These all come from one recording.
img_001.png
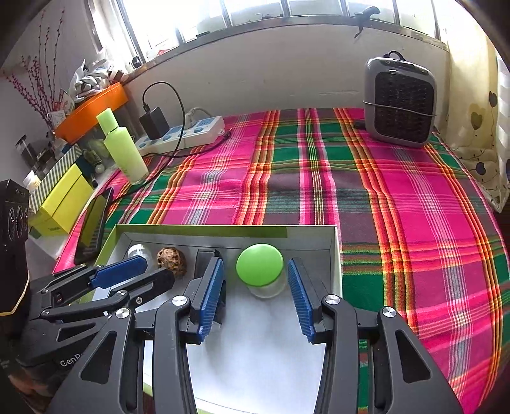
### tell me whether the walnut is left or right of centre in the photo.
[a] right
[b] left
b

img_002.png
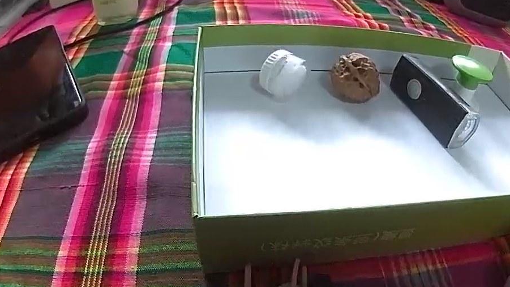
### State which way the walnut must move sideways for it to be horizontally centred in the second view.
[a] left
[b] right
a

